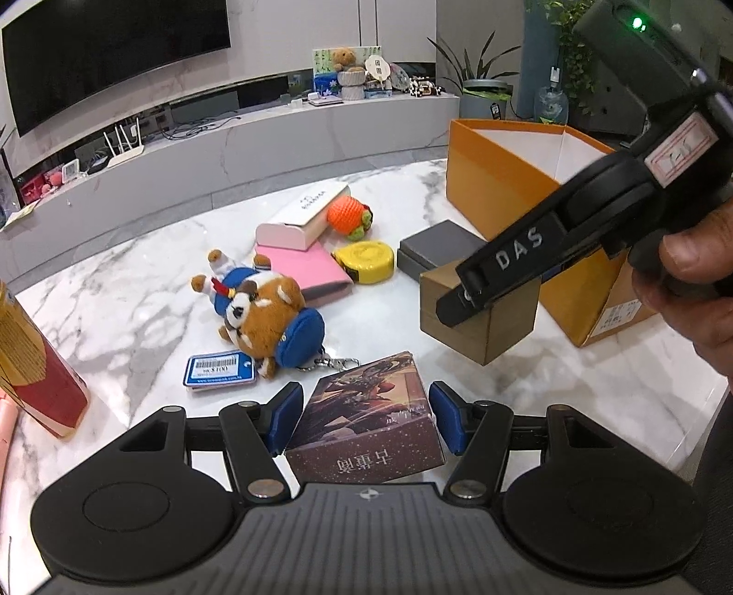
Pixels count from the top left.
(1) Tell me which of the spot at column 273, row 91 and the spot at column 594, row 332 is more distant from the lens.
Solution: The spot at column 273, row 91.
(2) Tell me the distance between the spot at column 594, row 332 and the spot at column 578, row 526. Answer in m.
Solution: 0.264 meters.
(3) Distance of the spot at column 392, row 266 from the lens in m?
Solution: 0.334 meters.
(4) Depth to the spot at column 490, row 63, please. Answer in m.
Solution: 1.623 meters.
